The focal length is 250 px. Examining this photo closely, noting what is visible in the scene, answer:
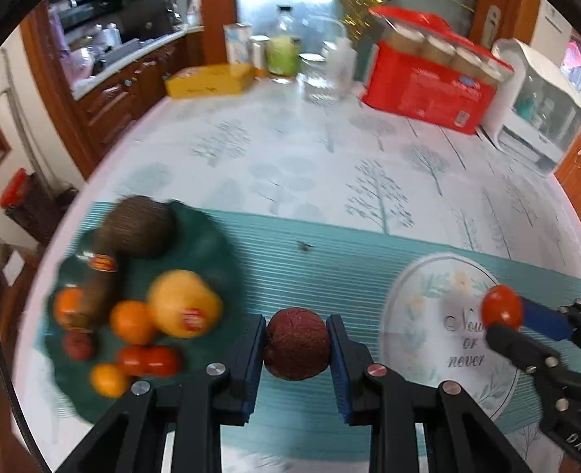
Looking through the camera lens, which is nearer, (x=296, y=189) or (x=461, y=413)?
(x=461, y=413)

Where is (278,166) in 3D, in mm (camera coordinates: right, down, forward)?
(-16, -93, 324)

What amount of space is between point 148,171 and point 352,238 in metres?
0.300

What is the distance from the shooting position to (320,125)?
391 millimetres

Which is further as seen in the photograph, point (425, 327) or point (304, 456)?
point (425, 327)

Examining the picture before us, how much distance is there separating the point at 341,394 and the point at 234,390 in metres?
0.037

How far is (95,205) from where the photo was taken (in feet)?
0.945

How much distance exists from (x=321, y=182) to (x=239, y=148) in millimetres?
133

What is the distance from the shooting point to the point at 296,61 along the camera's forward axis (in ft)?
1.550

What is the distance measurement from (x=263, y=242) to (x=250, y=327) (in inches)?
6.06

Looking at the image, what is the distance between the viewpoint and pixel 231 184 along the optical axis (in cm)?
30.2

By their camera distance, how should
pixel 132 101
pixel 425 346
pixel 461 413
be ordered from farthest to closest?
pixel 132 101 > pixel 425 346 > pixel 461 413

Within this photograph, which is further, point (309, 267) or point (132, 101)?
point (132, 101)

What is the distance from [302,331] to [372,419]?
4.9 cm

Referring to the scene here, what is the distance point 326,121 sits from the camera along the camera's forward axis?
0.402m

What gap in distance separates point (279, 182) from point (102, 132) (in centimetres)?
127.3

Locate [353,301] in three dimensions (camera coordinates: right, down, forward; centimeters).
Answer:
(5.8, 5.9, 22.1)

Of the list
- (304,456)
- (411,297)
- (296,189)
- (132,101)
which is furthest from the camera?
(132,101)

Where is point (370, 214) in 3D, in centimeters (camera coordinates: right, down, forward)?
(9.2, -2.6, 28.1)

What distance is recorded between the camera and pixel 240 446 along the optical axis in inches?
5.68

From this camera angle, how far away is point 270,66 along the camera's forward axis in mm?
483

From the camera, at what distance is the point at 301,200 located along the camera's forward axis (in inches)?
11.36

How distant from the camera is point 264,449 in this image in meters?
0.144
